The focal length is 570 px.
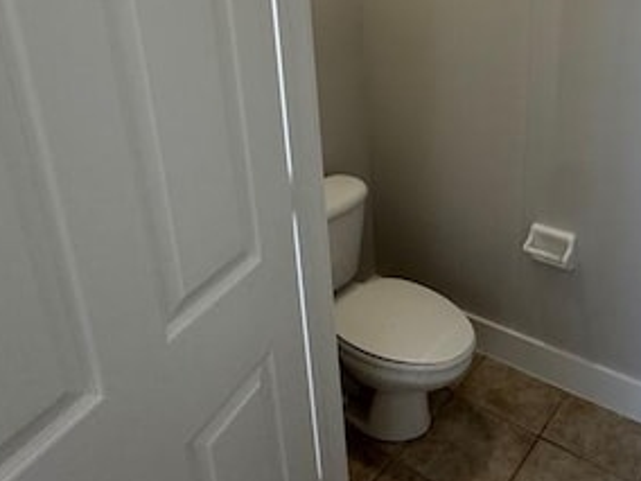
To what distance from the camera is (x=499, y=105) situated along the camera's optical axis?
1685 mm

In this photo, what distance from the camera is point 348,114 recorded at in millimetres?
1986

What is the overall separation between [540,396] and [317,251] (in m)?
1.24

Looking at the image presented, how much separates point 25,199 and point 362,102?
1.53 metres

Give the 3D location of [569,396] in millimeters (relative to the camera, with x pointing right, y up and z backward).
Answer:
(873, -530, -1962)

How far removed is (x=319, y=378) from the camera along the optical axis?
1.30 m

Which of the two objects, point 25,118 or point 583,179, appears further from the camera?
point 583,179

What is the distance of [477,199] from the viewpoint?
6.26 feet

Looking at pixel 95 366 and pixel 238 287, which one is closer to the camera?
pixel 95 366

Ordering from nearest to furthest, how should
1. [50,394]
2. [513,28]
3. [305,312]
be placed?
[50,394] → [305,312] → [513,28]

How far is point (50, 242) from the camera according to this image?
0.66 m

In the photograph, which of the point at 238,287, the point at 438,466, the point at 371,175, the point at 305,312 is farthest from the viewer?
the point at 371,175

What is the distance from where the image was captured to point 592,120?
151 centimetres

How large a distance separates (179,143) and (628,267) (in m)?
1.42

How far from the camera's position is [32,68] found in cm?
59

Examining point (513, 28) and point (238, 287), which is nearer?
point (238, 287)

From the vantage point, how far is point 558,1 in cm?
142

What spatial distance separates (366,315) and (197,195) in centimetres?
107

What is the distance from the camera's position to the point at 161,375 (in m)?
0.85

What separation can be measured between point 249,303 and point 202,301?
0.37 feet

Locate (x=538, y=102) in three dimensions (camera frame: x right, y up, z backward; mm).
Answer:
(663, 415, -1594)

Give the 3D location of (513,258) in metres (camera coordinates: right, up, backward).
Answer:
(0.68, -0.06, -1.93)

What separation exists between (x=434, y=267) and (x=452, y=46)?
87 cm
